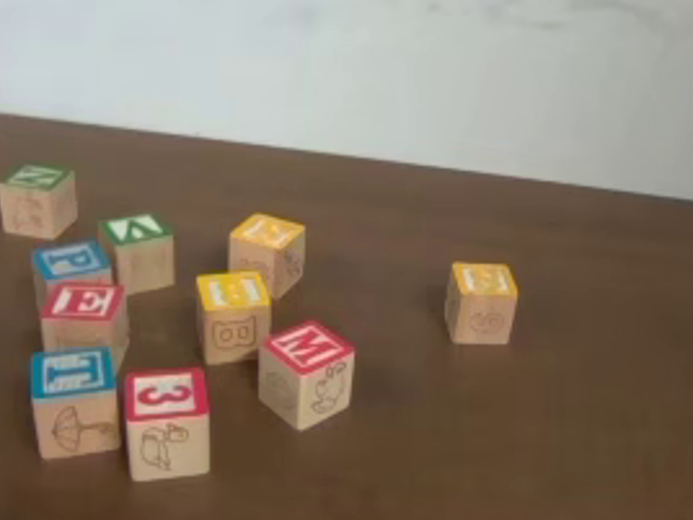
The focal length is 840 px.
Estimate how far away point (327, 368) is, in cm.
35.5
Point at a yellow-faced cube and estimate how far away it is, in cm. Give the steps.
Position in the image: (267, 239)
Edge pixels: (232, 252), (304, 259)
Size in the image = sqrt((304 - 232)**2 + (259 - 252)**2) = 72 px
Real size ~ 3.9 cm
Distance from the camera = focal length * real size / size in the image = 840 * 3.9 / 72 = 45.5 cm
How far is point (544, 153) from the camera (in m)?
0.619
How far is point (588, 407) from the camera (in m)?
0.402
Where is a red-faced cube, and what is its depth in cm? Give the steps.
Position in the image: (164, 394)
Edge pixels: (166, 371), (166, 477)
Size in the image = 477 - 371 = 106 px
Real size ~ 4.1 cm
Distance from the camera = focal length * real size / size in the image = 840 * 4.1 / 106 = 32.5 cm
